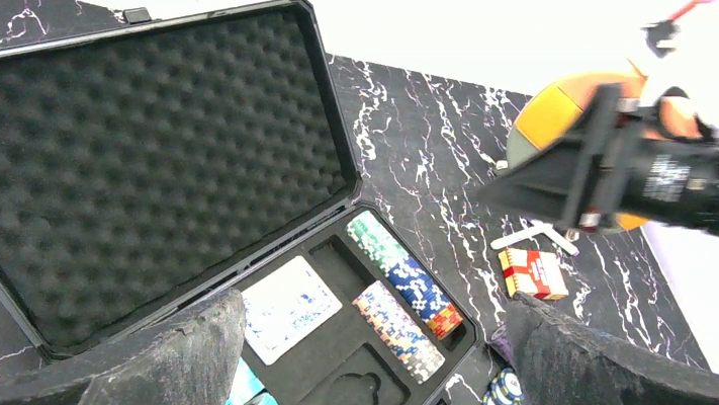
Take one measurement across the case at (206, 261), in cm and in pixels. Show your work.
Physical size ~ 32.6 cm
Edge pixels: (40, 349), (360, 180)
Apparent size = sqrt((360 - 40)**2 + (349 - 180)**2) = 362 px
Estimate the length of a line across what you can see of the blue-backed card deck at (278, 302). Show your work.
Physical size ~ 6.5 cm
Edge pixels: (261, 280), (305, 336)
Apparent size = sqrt((305 - 261)**2 + (336 - 280)**2) = 71 px
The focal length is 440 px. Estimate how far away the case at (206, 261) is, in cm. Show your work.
Distance = focal length * physical size / apparent size = 440 * 32.6 / 362 = 39.6 cm
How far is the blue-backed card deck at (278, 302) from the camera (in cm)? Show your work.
Distance = focal length * physical size / apparent size = 440 * 6.5 / 71 = 40.3 cm
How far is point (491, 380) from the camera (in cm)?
52.4
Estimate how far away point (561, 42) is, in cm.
77.4
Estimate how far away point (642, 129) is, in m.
0.29
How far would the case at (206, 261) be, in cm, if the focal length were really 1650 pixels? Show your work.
Distance = focal length * physical size / apparent size = 1650 * 32.6 / 362 = 148.6 cm
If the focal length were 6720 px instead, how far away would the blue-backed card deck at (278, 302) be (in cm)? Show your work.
Distance = focal length * physical size / apparent size = 6720 * 6.5 / 71 = 615.2 cm
